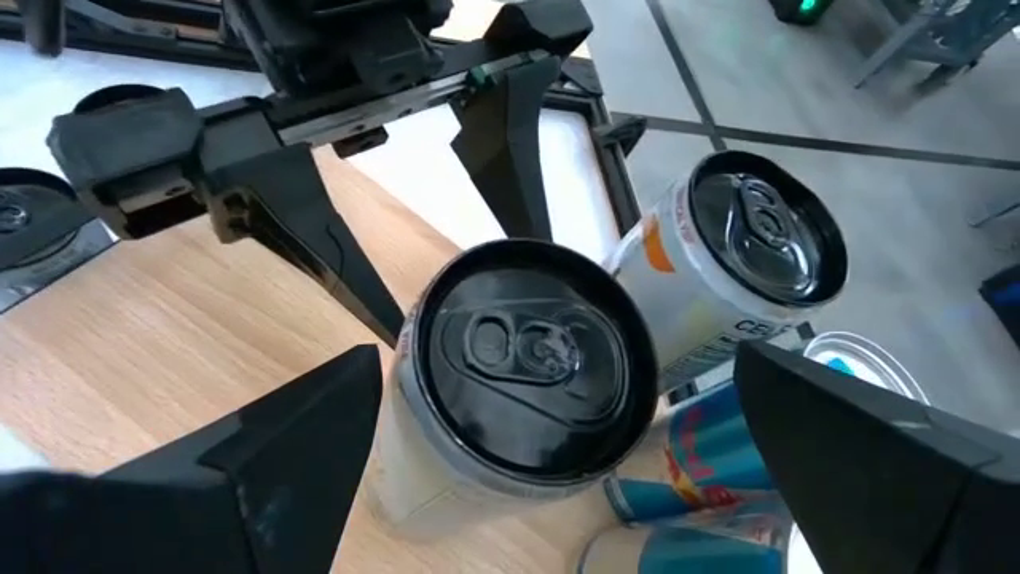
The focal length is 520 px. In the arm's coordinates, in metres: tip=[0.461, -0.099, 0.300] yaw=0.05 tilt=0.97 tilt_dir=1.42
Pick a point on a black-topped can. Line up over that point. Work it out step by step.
Black-topped can: at (534, 359)
Spot straight below the gripper: (557, 373)
Gap right in the picture ≈ -0.005 m
Gap up in the picture ≈ 0.002 m
Picture right, in the arm's axes = (cos(yaw), sin(yaw)) = (cos(0.05), sin(0.05)) = (0.999, 0.050)
Picture up, in the arm's axes = (-sin(yaw), cos(yaw)) = (-0.050, 0.999)
Move = gap right × picture right + gap up × picture up = -0.005 × (0.999, 0.050) + 0.002 × (-0.050, 0.999) = (-0.005, 0.002) m
Goal = tip + move = (0.461, -0.099) + (-0.005, 0.002) = (0.456, -0.097) m
Length of the move = √((-0.005)² + 0.002²) = 0.005 m
Lined up before the move (within 0.02 m)? 0.005 < 0.02, so yes
